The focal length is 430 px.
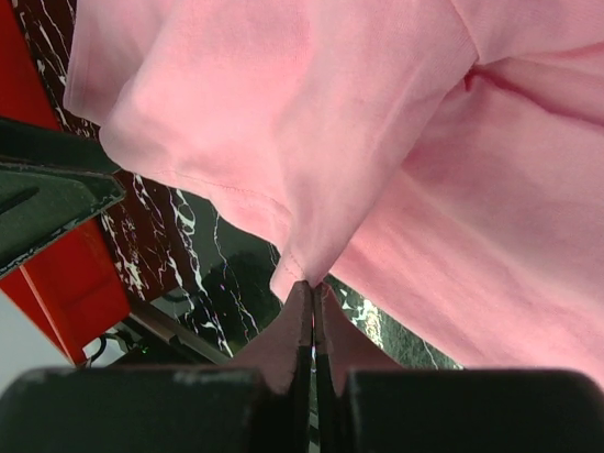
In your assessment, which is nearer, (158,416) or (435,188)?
(158,416)

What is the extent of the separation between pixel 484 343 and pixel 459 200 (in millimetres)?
64

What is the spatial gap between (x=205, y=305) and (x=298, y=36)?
247 millimetres

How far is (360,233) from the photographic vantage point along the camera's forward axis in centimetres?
18.9

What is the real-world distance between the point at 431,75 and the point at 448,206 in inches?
1.80

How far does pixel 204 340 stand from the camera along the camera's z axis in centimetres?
38.7

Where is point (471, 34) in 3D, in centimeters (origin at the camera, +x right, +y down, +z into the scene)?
(4.7, -5.3, 11.8)

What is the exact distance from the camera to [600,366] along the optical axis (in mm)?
143

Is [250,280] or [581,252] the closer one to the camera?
[581,252]

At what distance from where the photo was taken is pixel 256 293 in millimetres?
285

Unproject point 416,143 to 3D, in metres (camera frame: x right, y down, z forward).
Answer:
(0.040, -0.029, 0.148)

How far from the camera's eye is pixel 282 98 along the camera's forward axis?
0.566 ft

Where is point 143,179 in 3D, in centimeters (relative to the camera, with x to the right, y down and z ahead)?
(-11.6, -3.4, 31.9)

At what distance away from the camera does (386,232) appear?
7.07 inches

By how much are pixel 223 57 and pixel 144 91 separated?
0.168 ft

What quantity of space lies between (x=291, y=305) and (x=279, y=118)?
88 millimetres

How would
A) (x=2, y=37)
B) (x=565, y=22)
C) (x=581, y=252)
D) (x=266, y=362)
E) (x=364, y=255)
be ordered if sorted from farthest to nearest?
(x=2, y=37) > (x=364, y=255) > (x=581, y=252) > (x=565, y=22) > (x=266, y=362)

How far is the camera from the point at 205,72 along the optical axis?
0.185m

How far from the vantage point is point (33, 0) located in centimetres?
30.6

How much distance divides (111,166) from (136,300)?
0.807ft

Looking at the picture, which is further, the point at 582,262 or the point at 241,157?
the point at 241,157

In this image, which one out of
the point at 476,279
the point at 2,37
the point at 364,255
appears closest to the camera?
the point at 476,279

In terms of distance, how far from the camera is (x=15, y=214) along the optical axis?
19.8 centimetres
